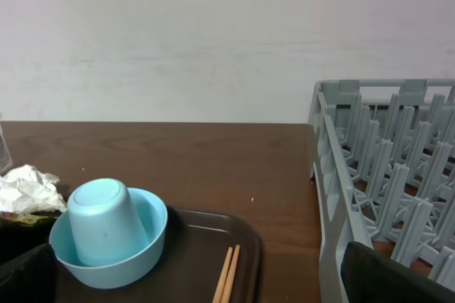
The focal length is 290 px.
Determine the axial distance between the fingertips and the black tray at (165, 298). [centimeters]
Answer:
12.4 cm
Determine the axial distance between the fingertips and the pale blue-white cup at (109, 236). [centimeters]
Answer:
14.1 cm
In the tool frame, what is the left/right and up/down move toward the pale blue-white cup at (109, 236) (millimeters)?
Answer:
left: 76 mm, then down: 101 mm
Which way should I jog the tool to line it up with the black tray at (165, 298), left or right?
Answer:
left
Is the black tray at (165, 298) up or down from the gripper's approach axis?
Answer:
down
